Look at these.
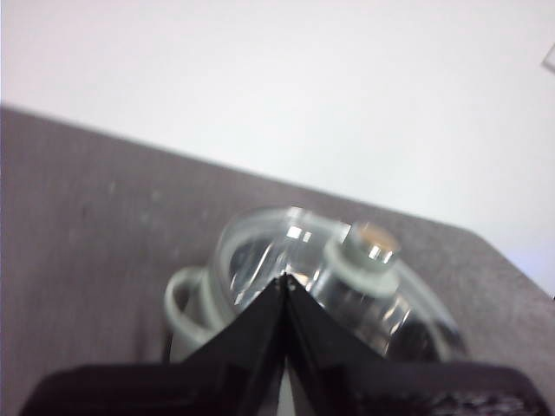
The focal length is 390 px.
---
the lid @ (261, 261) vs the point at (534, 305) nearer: lid @ (261, 261)
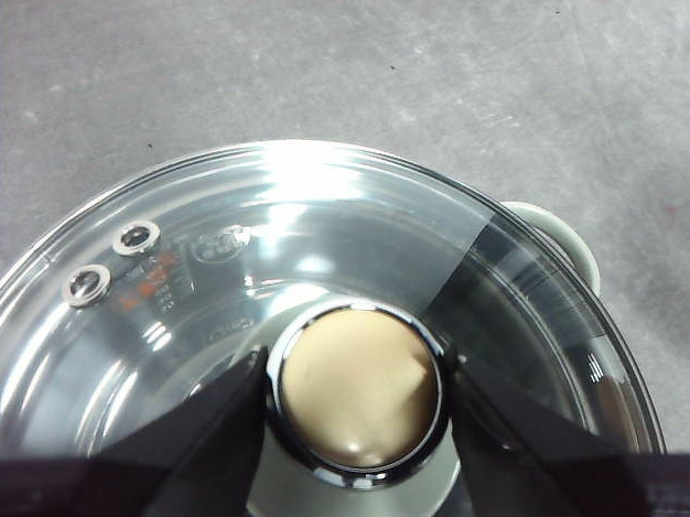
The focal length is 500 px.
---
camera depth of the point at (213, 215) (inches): 8.4
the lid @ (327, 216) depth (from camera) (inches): 8.8
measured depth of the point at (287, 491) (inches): 4.9
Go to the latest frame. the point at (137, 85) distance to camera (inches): 15.9
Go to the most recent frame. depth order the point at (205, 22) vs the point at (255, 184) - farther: point at (205, 22)
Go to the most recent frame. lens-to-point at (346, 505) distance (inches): 4.9
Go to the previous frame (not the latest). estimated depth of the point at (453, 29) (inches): 32.2
